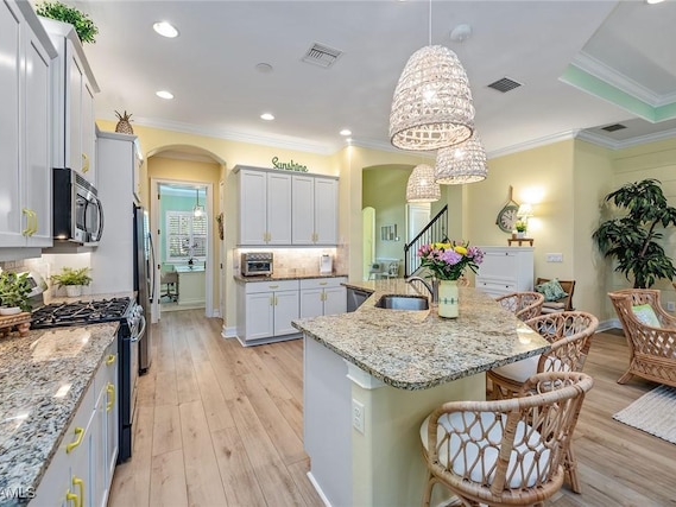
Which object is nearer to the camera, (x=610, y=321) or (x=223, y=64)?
(x=223, y=64)

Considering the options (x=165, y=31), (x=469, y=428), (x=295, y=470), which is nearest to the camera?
(x=469, y=428)

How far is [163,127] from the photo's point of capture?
14.1 feet

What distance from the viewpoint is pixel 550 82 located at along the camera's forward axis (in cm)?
331

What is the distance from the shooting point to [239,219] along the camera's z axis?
4.57 m

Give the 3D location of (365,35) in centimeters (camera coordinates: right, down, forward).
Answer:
(22, -177, 257)

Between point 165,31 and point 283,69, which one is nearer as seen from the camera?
point 165,31

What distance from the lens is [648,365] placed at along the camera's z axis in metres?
3.02

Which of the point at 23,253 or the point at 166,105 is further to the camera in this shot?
the point at 166,105

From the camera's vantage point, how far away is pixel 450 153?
277 cm

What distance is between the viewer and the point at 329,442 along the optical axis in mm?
1646

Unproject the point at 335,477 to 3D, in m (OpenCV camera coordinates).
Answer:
(-0.01, 1.15, 1.62)

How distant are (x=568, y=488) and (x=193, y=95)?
4.65 metres

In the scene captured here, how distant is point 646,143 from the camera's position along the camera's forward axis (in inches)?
197

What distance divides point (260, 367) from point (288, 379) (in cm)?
48

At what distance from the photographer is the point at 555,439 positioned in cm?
115

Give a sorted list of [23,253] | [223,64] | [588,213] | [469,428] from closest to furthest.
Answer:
[469,428]
[23,253]
[223,64]
[588,213]

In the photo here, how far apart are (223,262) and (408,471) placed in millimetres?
4326

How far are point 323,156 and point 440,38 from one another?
3.07 meters

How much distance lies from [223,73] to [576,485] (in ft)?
13.7

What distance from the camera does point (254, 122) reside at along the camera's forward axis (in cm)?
437

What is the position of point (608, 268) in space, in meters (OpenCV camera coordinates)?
(4.49, 0.26, 5.33)

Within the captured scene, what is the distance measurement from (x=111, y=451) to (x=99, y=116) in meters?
3.98
